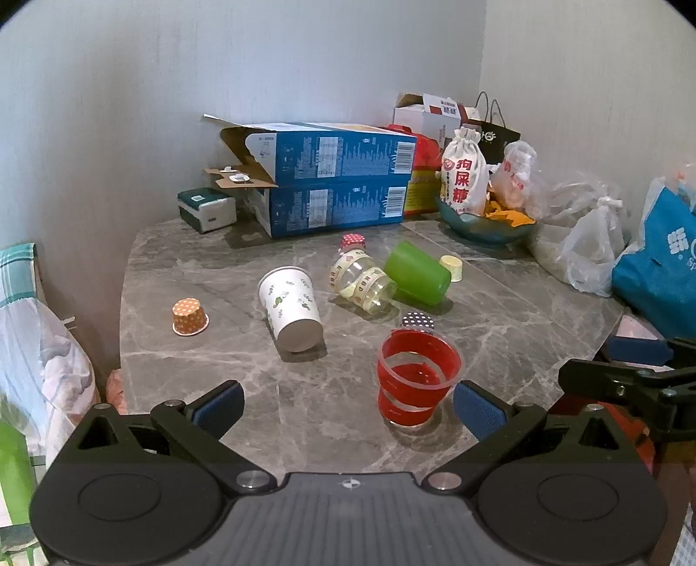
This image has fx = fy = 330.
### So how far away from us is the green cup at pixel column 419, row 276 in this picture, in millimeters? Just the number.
427

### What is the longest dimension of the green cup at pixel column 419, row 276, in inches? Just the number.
3.6

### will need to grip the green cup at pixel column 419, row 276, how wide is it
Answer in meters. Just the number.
0.060

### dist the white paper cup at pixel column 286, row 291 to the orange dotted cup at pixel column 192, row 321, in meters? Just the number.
0.126

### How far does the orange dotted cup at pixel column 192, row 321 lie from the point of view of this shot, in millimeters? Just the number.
362

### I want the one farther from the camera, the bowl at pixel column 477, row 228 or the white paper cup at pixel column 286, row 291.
bowl

